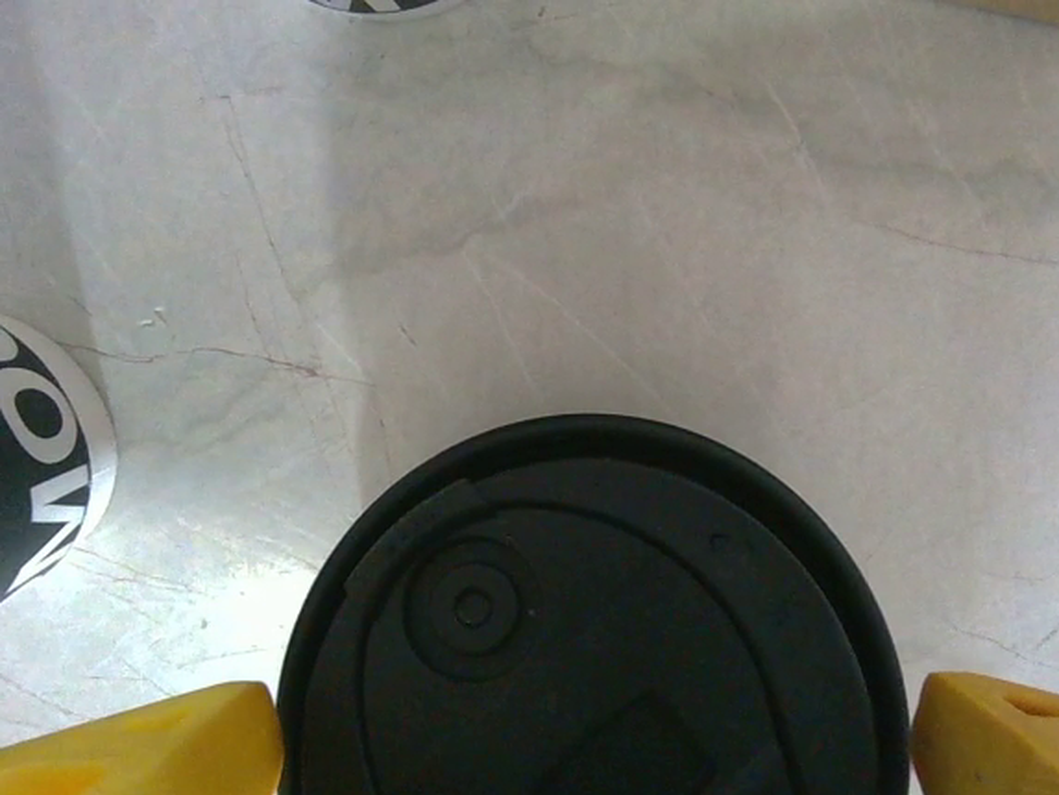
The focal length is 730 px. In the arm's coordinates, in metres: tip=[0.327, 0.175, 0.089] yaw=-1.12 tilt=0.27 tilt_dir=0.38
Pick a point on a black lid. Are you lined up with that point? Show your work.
Black lid: pixel (588, 657)
Going straight down, the gripper lands at: (594, 720)
Error right in the picture ≈ -0.001 m
Error up in the picture ≈ 0.008 m
Picture right, in the arm's axes = (cos(yaw), sin(yaw)) = (cos(-1.12), sin(-1.12)) = (0.436, -0.900)
Picture up, in the arm's axes = (-sin(yaw), cos(yaw)) = (0.900, 0.436)
Move = error right * picture right + error up * picture up = -0.001 * (0.436, -0.900) + 0.008 * (0.900, 0.436) = (0.007, 0.004) m
Goal = tip + move = (0.327, 0.175) + (0.007, 0.004) = (0.334, 0.179) m
Distance to move = sqrt(0.007^2 + 0.004^2) = 0.008 m
Lined up (within 0.02 m)? 0.008 < 0.02, so yes
